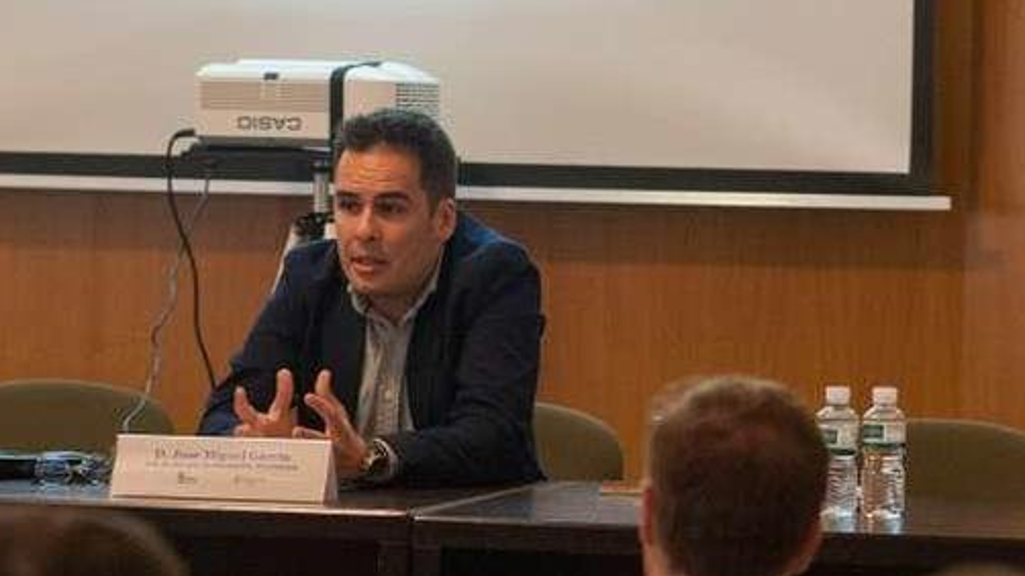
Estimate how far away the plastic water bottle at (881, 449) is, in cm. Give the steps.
Edges: (883, 385), (883, 530)
Physical size ~ 21.7 cm
Apparent size = 530 - 385 = 145 px
Focal length ~ 4520 px
Depth = focal length * physical size / apparent size = 4520 * 21.7 / 145 = 676.4 cm
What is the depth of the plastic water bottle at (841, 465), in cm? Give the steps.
Edges: (838, 385), (838, 528)
Physical size ~ 22.8 cm
Apparent size = 528 - 385 = 143 px
Depth = focal length * physical size / apparent size = 4520 * 22.8 / 143 = 720.7 cm
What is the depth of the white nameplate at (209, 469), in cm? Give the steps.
Edges: (112, 467), (336, 473)
Physical size ~ 30.4 cm
Apparent size = sqrt((336 - 112)**2 + (473 - 467)**2) = 224 px
Depth = focal length * physical size / apparent size = 4520 * 30.4 / 224 = 613.4 cm
